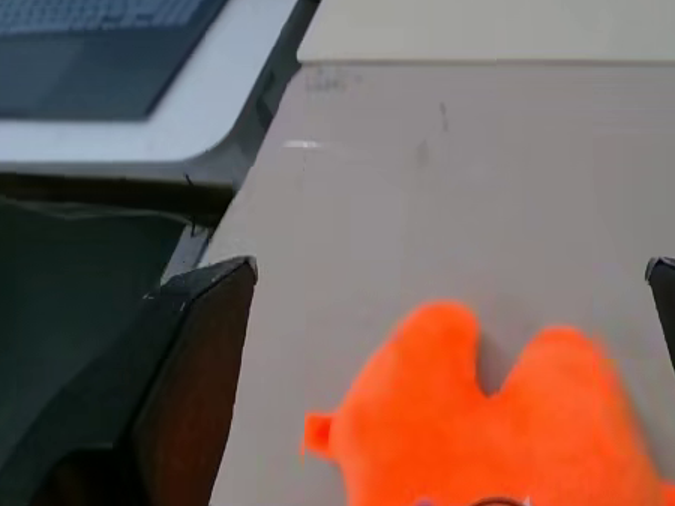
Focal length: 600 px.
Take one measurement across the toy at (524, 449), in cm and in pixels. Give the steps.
True span ≈ 11.1 cm
Opposite edges: (309, 449), (642, 449)
Apparent span = 642 - 309 = 333 px
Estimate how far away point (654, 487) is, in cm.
16.7
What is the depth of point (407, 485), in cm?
17.4
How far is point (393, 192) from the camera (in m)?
0.29
